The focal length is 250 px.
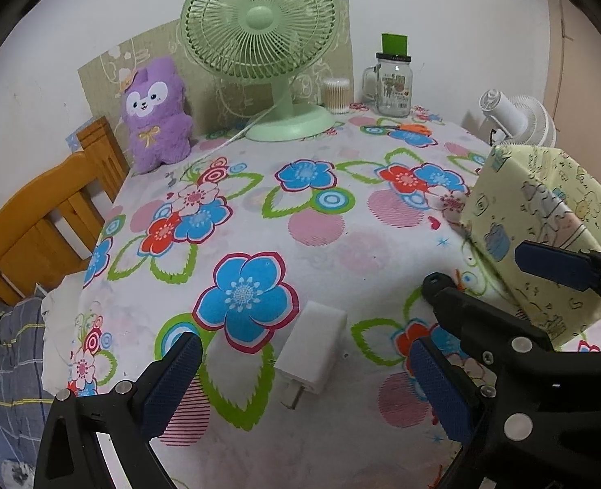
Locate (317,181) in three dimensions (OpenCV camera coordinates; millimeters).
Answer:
(20, -75, 294)

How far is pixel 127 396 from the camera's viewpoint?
2.23 inches

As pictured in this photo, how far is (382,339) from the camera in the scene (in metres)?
0.16

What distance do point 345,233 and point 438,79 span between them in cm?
67.7

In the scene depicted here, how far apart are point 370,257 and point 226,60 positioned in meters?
0.31

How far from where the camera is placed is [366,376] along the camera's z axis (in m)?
0.14

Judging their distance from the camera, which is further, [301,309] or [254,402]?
[301,309]

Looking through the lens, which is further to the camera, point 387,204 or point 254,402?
point 387,204

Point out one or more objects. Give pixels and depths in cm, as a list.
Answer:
- charger (311, 354): 12.1 cm

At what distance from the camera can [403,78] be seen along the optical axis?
15.27 inches

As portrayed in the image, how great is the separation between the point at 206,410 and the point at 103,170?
0.53m

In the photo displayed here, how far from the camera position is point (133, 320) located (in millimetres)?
185

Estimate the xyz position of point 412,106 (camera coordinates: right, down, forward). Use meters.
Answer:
(0.278, -0.350, 0.514)

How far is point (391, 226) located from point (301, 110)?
1.099 ft

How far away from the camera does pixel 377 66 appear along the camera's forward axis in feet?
1.29

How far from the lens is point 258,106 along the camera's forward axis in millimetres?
491

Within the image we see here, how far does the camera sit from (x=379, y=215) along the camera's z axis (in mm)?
241

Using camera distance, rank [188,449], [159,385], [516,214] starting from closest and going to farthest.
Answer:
[159,385] → [188,449] → [516,214]
